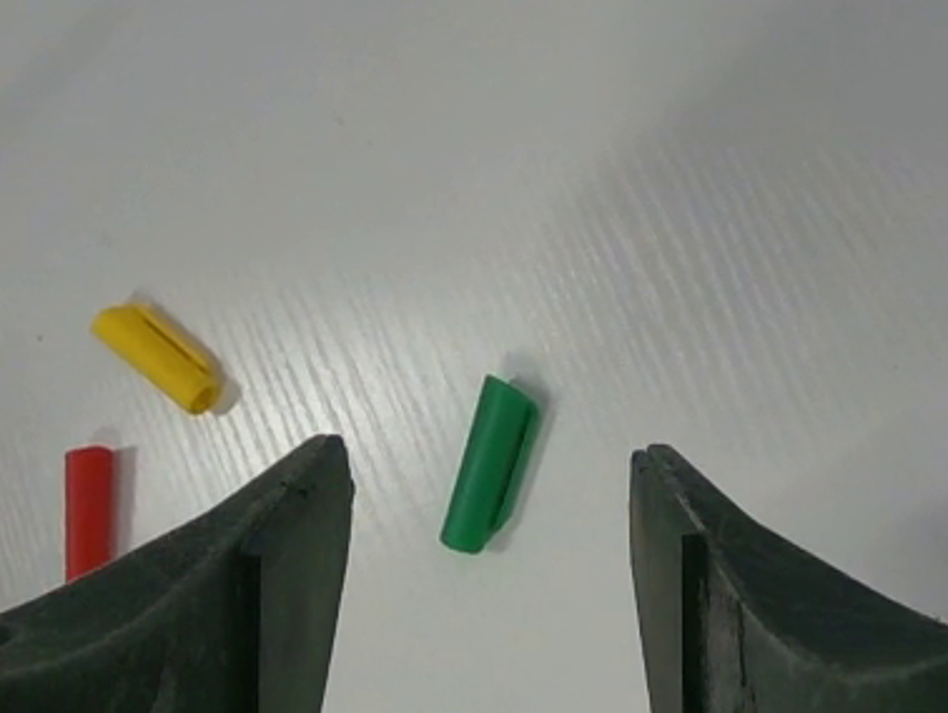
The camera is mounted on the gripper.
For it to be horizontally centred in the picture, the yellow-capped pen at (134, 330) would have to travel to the right.
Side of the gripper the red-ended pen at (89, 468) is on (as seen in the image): left
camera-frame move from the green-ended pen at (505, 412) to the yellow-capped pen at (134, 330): 10.4 cm left, 2.0 cm up and 4.0 cm forward
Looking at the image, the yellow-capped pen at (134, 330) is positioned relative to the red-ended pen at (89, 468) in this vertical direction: up.
